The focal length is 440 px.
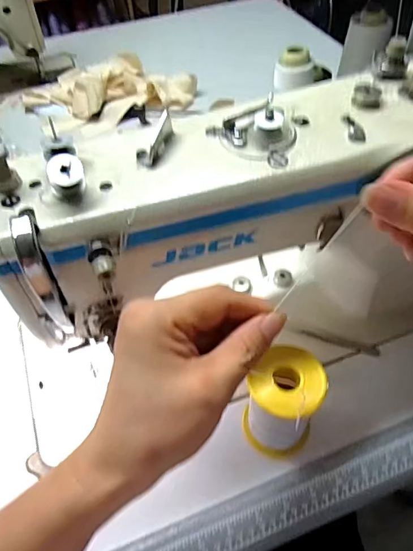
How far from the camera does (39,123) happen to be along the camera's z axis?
0.738 m

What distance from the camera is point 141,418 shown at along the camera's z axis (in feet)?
0.676

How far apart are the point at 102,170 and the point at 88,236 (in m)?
0.051

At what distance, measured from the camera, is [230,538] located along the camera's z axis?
360 millimetres

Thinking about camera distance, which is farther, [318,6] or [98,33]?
[318,6]

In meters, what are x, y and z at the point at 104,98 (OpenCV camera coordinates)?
(-0.168, -0.292, 0.727)

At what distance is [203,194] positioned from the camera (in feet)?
0.908

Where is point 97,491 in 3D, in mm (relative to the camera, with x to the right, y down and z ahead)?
(-51, 101, 206)

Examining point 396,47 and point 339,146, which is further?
point 396,47

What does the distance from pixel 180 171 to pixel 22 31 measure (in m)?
0.654

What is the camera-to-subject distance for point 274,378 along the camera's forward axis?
33.6 cm

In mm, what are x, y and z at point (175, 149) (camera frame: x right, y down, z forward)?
(-21, -86, 300)

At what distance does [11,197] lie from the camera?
276 millimetres

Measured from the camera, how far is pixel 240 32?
1001 millimetres

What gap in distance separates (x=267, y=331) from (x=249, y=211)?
0.096 meters

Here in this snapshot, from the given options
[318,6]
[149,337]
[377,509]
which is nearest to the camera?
[149,337]

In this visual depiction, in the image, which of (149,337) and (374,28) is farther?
(374,28)

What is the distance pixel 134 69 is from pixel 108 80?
0.094 m

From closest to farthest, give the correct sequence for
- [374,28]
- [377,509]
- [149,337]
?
[149,337], [374,28], [377,509]

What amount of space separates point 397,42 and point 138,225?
0.247m

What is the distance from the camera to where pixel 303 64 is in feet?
1.620

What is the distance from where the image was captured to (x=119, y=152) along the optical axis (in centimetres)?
30.2

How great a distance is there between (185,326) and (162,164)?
12.4 centimetres
